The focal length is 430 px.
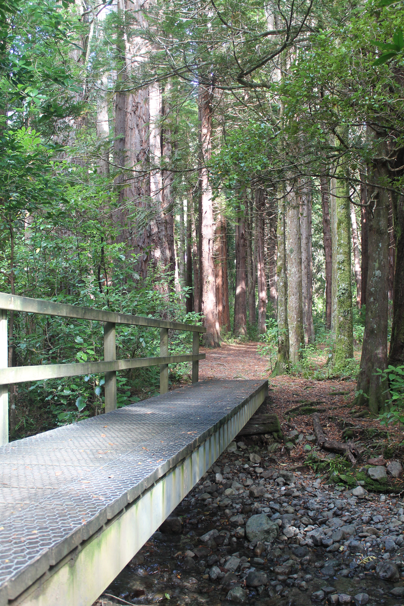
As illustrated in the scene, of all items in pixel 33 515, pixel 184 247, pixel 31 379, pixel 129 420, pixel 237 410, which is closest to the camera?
pixel 33 515

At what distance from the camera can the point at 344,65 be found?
5.10 metres

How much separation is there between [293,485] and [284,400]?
2.98m

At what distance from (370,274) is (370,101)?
9.53ft

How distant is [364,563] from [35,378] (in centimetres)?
351

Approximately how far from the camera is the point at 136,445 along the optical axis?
329cm

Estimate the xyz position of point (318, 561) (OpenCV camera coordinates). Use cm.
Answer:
(114, 254, 424)

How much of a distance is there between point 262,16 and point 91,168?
4818 millimetres

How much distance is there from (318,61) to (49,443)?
514cm

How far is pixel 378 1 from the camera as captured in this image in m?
3.98

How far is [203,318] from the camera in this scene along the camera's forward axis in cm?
2008

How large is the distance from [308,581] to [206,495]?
7.15ft

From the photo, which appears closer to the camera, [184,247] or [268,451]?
[268,451]

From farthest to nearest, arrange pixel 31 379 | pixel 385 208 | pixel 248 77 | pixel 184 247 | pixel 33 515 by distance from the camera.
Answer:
pixel 184 247
pixel 248 77
pixel 385 208
pixel 31 379
pixel 33 515

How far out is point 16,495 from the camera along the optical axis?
222cm

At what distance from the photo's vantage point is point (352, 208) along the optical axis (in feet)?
84.6

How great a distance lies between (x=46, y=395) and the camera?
686 centimetres

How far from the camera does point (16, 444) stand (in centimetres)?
343

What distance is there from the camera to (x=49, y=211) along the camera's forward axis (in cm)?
637

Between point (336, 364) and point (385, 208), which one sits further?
point (336, 364)

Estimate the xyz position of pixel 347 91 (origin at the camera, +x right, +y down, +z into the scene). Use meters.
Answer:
(1.89, -2.76, 5.63)

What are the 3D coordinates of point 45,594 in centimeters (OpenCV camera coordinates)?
(-56, 106, 157)

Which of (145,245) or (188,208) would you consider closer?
(145,245)
